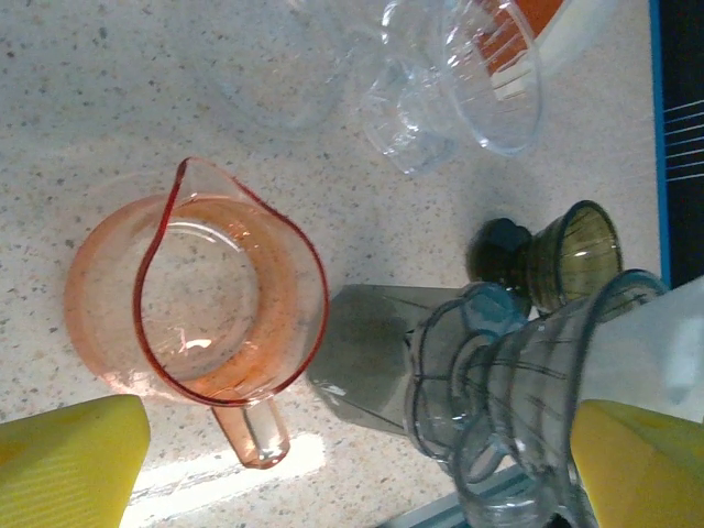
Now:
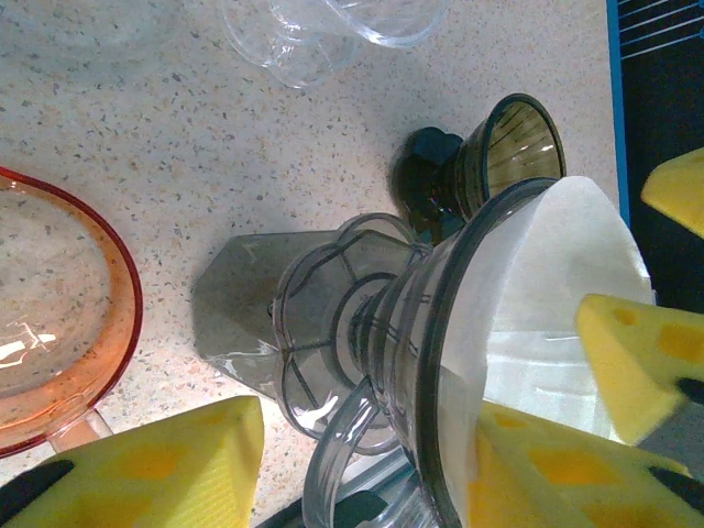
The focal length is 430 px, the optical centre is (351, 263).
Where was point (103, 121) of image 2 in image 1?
[273, 181]
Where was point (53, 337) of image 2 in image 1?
[209, 341]
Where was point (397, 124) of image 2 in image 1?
[478, 212]
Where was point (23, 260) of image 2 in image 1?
[204, 276]
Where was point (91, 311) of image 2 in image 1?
[239, 326]
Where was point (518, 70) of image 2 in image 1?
[577, 180]
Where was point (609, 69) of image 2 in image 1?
[656, 188]
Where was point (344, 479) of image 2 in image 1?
[401, 524]
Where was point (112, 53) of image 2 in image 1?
[288, 134]
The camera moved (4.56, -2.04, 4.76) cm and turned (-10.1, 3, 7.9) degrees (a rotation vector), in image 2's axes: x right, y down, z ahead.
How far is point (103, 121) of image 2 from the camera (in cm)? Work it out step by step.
Match in image 1: (273, 181)
Lens distortion: small
With the camera's turn undone = (273, 181) rotated by (10.1, -3, -7.9) degrees = (228, 112)
Shift in x = 228 - 103 = 125 px
Pixels from centre = 228 - 351 = -123 px
Depth = (focal length * move right - pixels from centre * move ahead) / shift = (430 * 4.56 - (-123) * 4.76) / 125 = (1960.8 - (-585.48)) / 125 = 2546.28 / 125 = 20.4 cm
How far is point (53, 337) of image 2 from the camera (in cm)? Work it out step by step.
Match in image 1: (209, 341)
Lens distortion: small
With the camera's turn undone = (209, 341) rotated by (10.1, -3, -7.9) degrees = (194, 285)
Shift in x = 194 - 53 = 141 px
Pixels from centre = 194 - 351 = -157 px
Depth = (focal length * move right - pixels from centre * move ahead) / shift = (430 * 4.56 - (-157) * 4.76) / 141 = (1960.8 - (-747.32)) / 141 = 2708.12 / 141 = 19.2 cm
